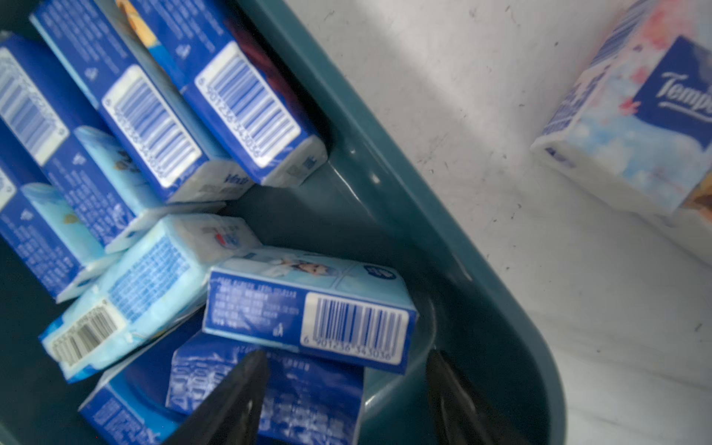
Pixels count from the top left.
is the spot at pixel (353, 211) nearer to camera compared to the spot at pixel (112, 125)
No
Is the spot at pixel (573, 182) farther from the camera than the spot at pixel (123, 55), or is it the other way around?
spot at pixel (573, 182)
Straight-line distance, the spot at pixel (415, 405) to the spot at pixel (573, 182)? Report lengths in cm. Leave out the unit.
13.5
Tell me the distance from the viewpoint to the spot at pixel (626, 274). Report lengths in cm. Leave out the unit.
12.7
